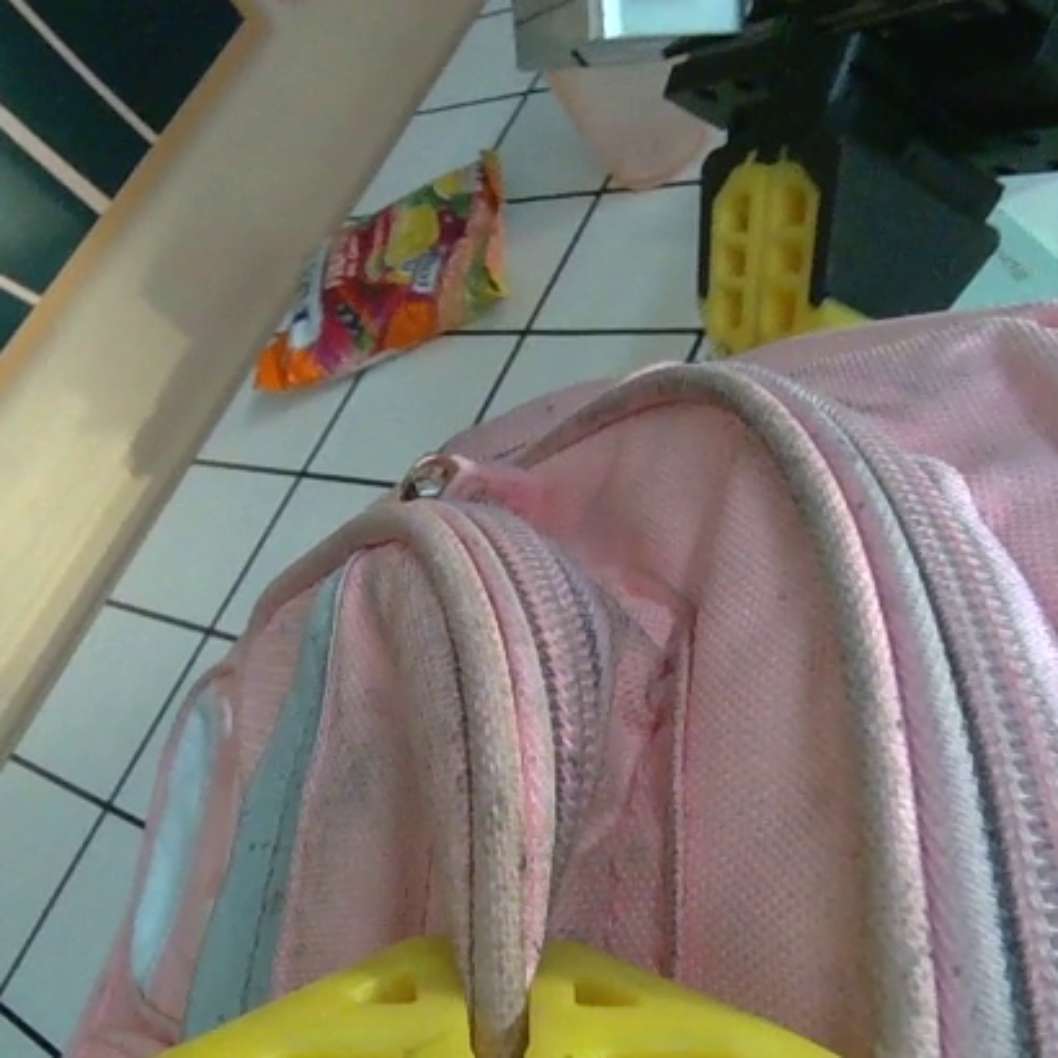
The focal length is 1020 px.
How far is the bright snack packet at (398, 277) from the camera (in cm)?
57.0
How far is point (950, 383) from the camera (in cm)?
11.3
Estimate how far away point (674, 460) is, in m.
0.116
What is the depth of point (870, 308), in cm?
24.5
